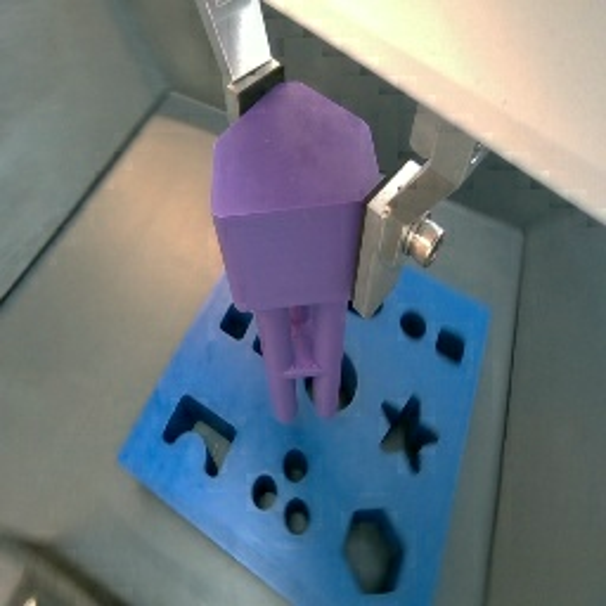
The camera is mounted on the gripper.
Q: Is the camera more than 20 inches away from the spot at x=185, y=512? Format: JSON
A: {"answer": false}
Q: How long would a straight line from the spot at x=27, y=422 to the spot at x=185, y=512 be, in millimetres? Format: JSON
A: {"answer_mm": 186}
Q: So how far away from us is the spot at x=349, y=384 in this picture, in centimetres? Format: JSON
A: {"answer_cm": 32.5}
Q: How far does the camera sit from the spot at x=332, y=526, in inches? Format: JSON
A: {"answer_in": 10.0}
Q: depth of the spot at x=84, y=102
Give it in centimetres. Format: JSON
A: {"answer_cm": 44.5}
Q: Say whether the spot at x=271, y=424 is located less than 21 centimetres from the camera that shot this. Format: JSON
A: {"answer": false}
